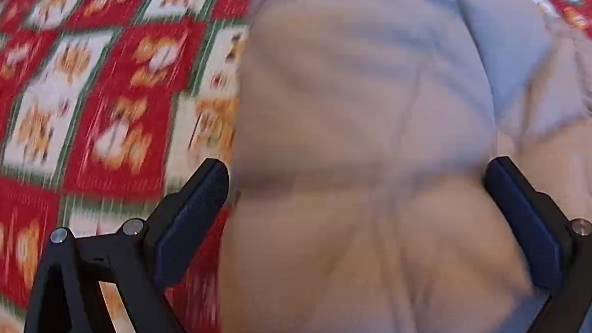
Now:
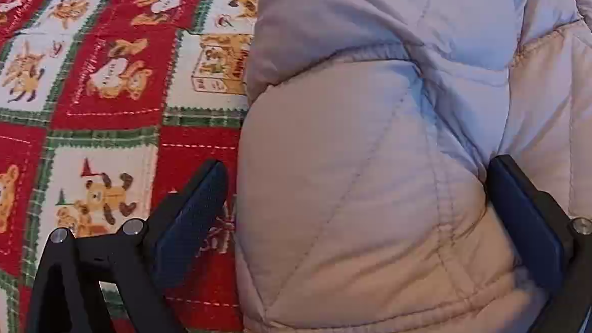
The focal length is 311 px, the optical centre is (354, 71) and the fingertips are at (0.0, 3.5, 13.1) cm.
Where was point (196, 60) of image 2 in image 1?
[192, 130]
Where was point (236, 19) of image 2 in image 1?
[232, 78]
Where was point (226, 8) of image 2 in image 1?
[222, 65]
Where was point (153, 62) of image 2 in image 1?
[151, 130]
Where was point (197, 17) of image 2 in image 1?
[193, 77]
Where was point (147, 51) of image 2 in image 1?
[145, 116]
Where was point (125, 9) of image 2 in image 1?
[125, 64]
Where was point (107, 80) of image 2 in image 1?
[110, 149]
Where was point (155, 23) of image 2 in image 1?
[152, 83]
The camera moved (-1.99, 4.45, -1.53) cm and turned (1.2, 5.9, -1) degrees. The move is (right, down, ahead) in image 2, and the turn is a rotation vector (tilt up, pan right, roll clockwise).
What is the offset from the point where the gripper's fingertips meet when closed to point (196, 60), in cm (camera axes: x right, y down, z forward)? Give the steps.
In image 1: (192, 130)
Lens distortion: too large to triangulate
Depth by eye ~ 17.4 cm
Right of the camera ~ -9.8 cm
Down from the camera ~ -0.7 cm
From the fingertips = (right, down, depth) - fingertips = (-9.8, -0.7, 17.4) - (0.0, 3.5, 13.1) = (-9.8, -4.2, 4.3) cm
Would closing now pinch that exact spot? no
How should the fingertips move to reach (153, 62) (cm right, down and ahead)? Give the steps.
In image 1: (151, 130)
Lens distortion: too large to triangulate
Depth by eye ~ 16.6 cm
Right of the camera ~ -12.7 cm
Down from the camera ~ -0.6 cm
From the fingertips = (right, down, depth) - fingertips = (-12.7, -0.6, 16.6) - (0.0, 3.5, 13.1) = (-12.7, -4.1, 3.5) cm
Would closing now pinch that exact spot? no
